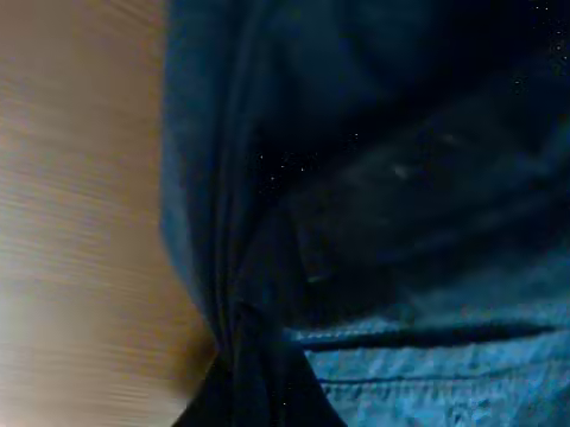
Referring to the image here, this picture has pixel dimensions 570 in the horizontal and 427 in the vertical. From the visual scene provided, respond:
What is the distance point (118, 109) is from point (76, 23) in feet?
0.076

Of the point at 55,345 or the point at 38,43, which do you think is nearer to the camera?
the point at 38,43

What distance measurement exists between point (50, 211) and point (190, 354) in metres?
0.069

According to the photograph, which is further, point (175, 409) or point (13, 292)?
point (175, 409)

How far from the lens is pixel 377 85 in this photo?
0.124m

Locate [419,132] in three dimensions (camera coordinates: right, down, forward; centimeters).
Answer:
(4.5, -2.7, 13.1)

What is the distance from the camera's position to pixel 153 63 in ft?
0.343

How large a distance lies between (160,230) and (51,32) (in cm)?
6.1

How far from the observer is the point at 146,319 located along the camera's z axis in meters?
0.129

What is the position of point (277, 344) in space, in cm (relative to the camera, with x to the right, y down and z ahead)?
(-0.2, 2.8, 8.3)

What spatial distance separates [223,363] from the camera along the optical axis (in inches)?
2.96

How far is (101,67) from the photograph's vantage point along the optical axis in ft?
0.330

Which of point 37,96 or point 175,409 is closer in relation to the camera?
point 37,96

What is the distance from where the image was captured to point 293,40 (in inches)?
4.45

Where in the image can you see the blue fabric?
[418,178]

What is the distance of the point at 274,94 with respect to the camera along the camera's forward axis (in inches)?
4.53

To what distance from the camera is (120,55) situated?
10.1 centimetres
